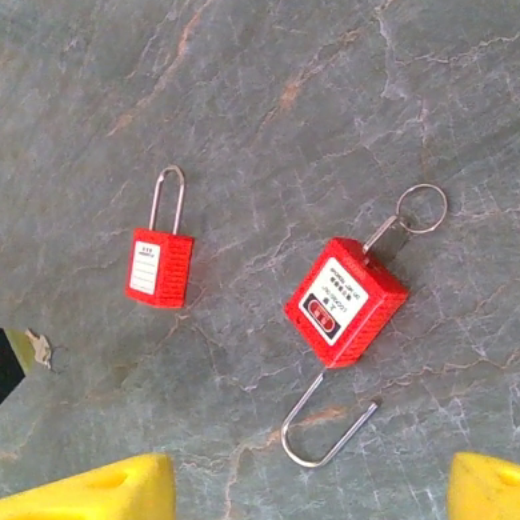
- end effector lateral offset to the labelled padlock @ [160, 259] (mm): left: 90
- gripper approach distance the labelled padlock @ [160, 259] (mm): 218
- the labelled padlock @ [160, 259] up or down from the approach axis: down
